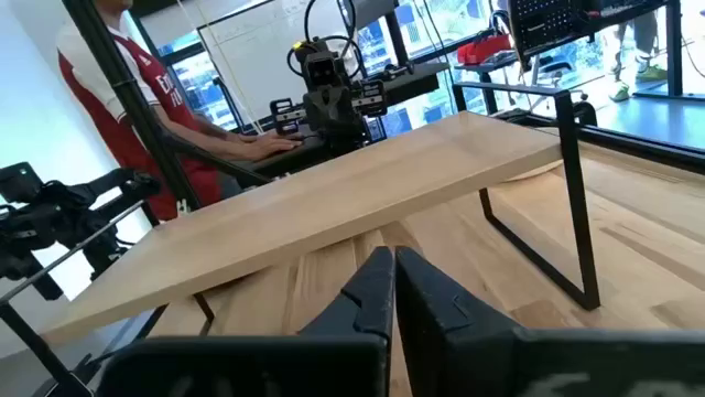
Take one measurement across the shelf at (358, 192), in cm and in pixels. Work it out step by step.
Physical size ≈ 40.0 cm
Opposite edges: (76, 297), (529, 129)
Apparent size = √((529 - 76)² + (297 - 129)²) = 483 px
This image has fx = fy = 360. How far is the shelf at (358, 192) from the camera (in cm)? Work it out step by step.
Depth = focal length · physical size / apparent size = 360 · 40.0 / 483 = 29.8 cm
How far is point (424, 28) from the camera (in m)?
3.383
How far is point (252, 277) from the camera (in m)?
0.563
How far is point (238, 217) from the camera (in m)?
0.350
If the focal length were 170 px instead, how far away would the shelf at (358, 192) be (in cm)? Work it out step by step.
Depth = focal length · physical size / apparent size = 170 · 40.0 / 483 = 14.1 cm
